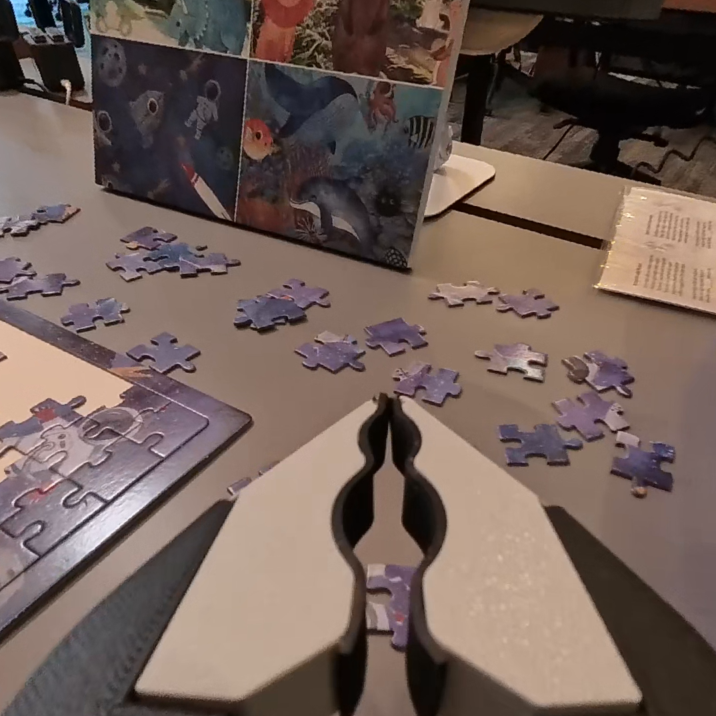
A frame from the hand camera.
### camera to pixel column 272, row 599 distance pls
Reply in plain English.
Approximately 0.073 m.

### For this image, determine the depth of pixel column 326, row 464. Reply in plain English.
That's 0.103 m.

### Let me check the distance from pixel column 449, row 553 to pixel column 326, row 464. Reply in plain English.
0.032 m or so.

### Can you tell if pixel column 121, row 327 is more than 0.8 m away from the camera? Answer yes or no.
No.

